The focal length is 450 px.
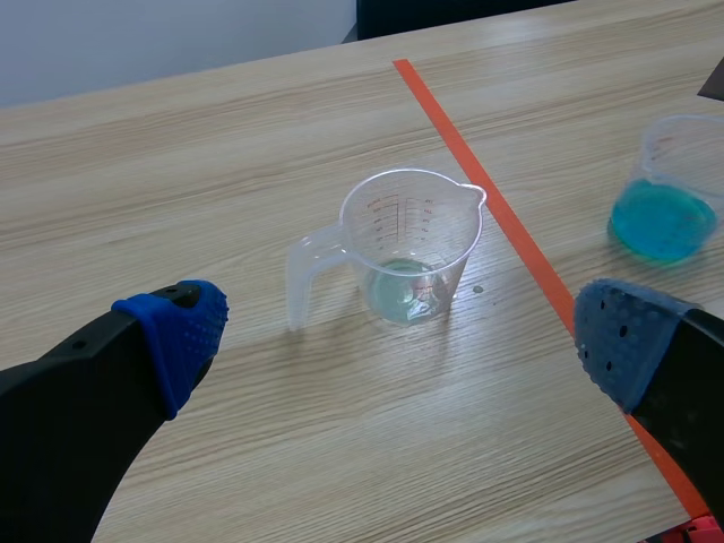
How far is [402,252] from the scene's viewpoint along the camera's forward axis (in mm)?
376

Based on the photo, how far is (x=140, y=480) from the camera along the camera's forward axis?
11.17 inches

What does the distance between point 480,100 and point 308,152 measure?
20.9cm

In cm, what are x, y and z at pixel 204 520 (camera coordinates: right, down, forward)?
(-9.9, 14.8, 27.0)

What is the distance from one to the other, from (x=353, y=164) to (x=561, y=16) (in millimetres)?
413

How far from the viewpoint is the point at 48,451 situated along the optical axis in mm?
66

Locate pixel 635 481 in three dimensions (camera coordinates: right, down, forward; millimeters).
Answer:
(170, 127, 277)

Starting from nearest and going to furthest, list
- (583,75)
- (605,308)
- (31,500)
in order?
(31,500), (605,308), (583,75)

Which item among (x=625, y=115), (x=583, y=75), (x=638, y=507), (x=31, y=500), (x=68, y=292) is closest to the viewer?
(x=31, y=500)

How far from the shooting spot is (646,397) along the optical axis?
8.9 cm

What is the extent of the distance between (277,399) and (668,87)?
55.6 cm

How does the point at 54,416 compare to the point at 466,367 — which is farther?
the point at 466,367

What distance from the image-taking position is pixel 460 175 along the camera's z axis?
437 mm

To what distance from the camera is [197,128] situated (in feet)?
1.602

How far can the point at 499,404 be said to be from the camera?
1.008 ft

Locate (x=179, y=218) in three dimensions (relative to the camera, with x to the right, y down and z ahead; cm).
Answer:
(-17.3, -5.7, 41.1)

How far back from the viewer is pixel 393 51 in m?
0.571

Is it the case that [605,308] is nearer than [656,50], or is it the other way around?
[605,308]

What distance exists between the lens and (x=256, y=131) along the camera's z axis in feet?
1.582

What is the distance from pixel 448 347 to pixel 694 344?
257 millimetres

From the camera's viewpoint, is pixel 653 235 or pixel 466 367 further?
pixel 653 235

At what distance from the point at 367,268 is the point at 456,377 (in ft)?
0.353

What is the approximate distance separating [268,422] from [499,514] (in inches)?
6.24
